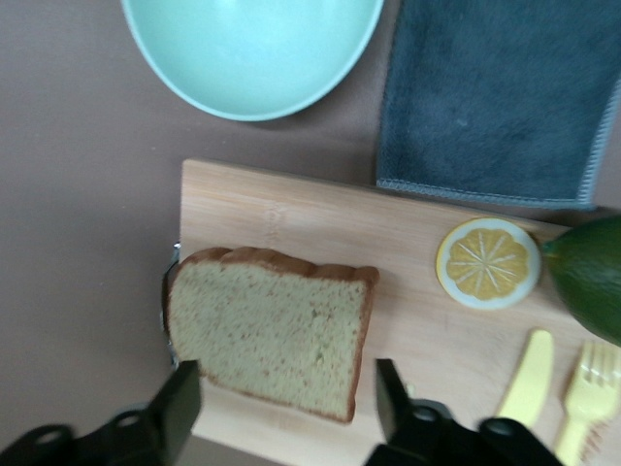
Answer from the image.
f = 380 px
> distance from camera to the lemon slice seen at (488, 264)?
I'd estimate 225 mm.
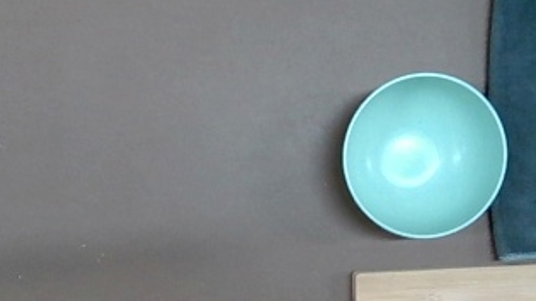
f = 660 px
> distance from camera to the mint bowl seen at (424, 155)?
I'd estimate 571 mm.
